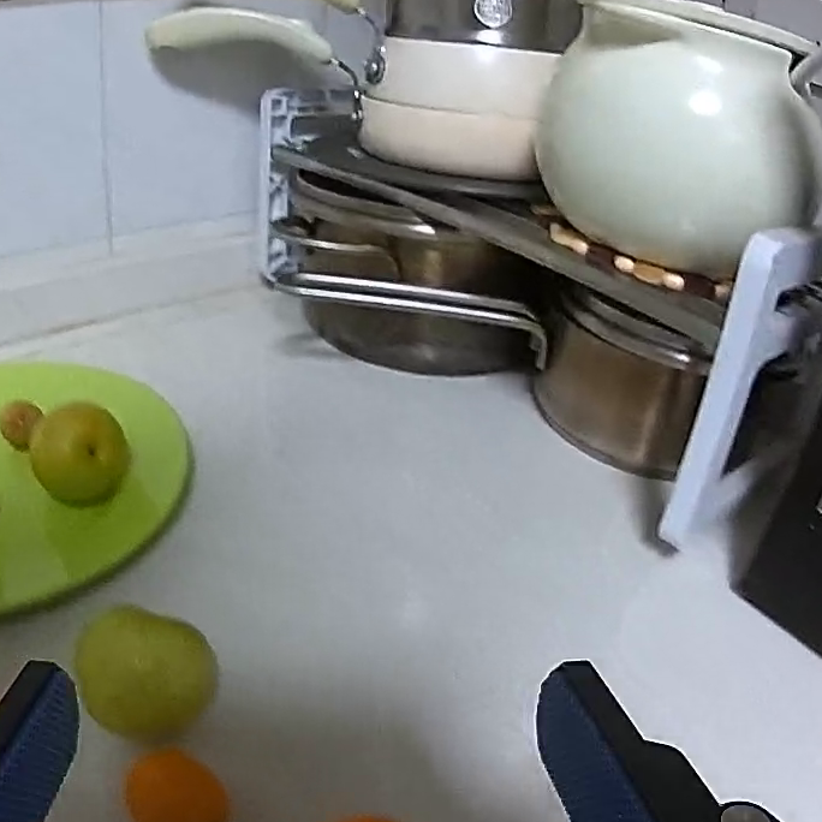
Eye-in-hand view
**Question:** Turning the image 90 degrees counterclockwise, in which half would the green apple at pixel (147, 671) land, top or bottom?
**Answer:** bottom

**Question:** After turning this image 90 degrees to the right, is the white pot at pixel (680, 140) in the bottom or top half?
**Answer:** bottom

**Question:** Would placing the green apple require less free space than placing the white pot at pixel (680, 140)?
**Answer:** yes

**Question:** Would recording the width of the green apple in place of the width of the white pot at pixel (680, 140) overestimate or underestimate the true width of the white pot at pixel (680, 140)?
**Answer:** underestimate

